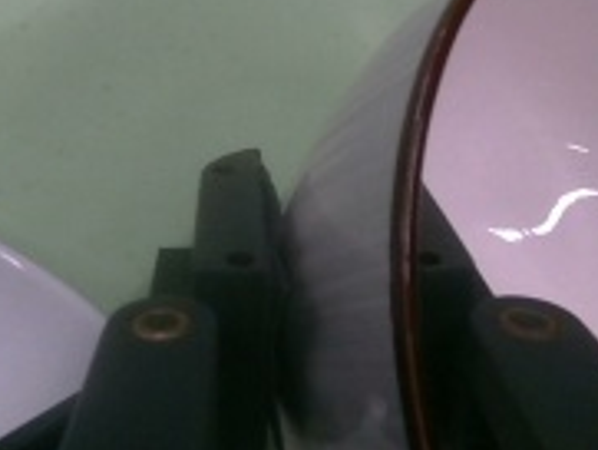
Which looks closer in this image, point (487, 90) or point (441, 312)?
point (441, 312)

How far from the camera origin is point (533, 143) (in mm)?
128

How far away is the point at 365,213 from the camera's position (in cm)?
7.2

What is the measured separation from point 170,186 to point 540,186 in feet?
0.222

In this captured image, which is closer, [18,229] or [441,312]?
[441,312]

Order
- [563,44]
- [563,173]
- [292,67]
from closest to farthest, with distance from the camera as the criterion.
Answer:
[563,44]
[563,173]
[292,67]

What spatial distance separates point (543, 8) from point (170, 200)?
7.1cm

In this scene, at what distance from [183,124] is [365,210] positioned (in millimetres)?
73

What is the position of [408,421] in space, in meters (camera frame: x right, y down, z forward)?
(0.009, 0.017, 0.066)

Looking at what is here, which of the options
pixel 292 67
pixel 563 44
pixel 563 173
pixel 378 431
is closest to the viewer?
pixel 378 431

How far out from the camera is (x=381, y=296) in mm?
68

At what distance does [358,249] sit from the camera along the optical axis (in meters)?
0.072

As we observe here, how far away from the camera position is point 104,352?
65mm

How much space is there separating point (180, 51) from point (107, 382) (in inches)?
3.63

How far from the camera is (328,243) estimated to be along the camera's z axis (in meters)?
0.078

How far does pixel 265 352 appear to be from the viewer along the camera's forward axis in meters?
0.077

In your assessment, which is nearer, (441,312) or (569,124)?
(441,312)

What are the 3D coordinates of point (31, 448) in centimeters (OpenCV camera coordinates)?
(-2.5, 2.1, 6.6)

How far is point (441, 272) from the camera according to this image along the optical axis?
7.5 centimetres

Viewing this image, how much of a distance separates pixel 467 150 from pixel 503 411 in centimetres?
7.5

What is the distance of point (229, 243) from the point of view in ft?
0.268

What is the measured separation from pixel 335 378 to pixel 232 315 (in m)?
0.012

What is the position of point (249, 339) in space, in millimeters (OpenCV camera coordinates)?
(-5, 12, 77)
